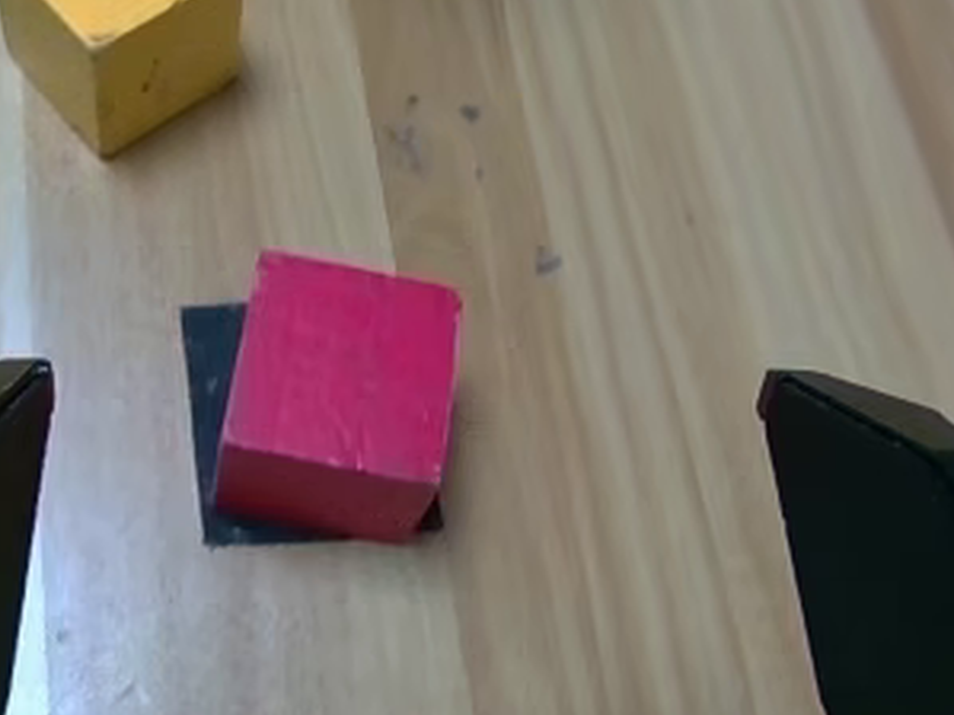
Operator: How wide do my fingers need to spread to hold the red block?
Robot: ~41 mm
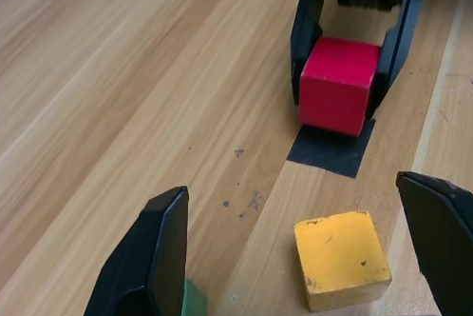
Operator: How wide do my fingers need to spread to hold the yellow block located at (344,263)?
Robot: ~42 mm
